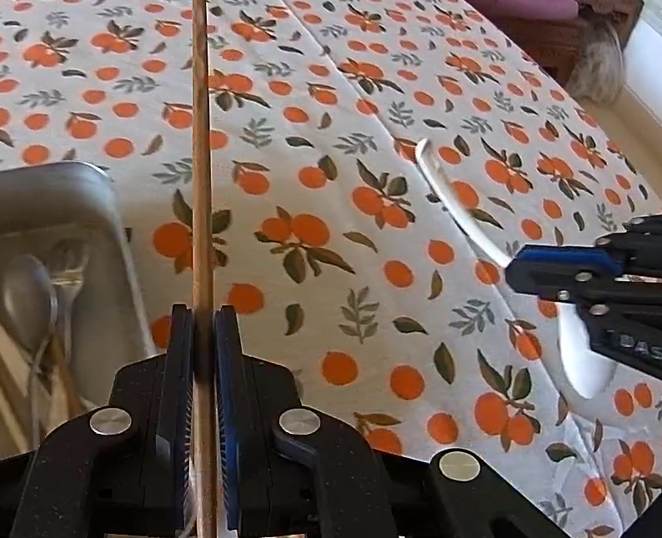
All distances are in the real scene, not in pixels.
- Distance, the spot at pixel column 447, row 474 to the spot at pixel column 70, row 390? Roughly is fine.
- Estimated: 0.21 meters.
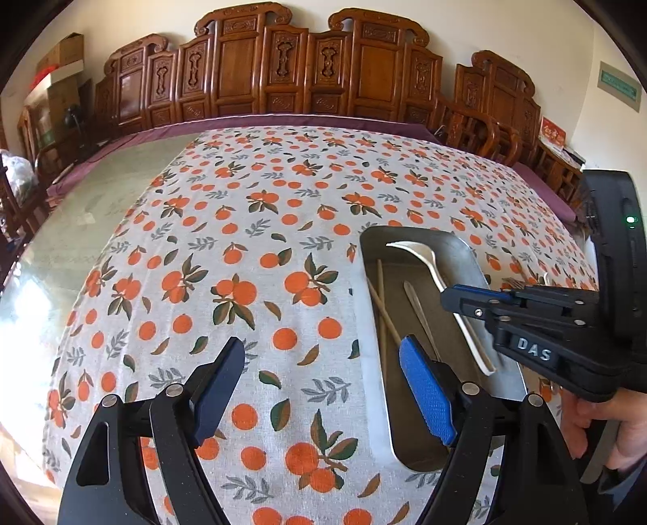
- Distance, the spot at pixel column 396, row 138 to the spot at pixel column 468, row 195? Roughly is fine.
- Estimated: 0.28 meters.
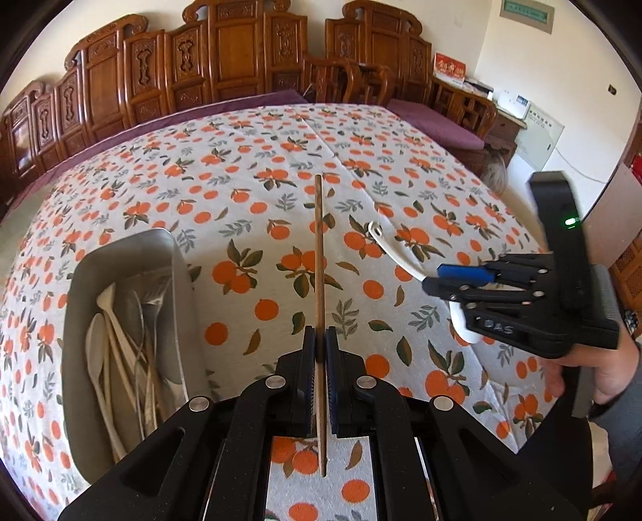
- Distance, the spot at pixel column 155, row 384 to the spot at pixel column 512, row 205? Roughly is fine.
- Estimated: 1.99 meters.
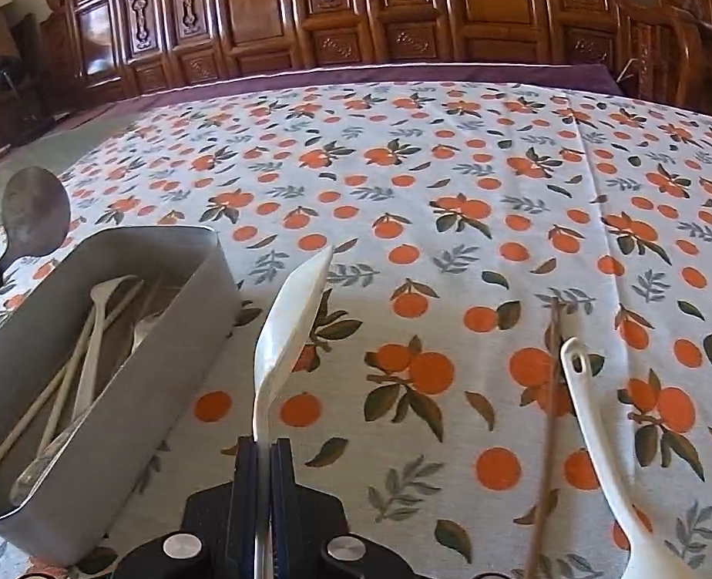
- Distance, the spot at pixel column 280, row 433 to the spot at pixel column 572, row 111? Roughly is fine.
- Estimated: 0.51 meters.
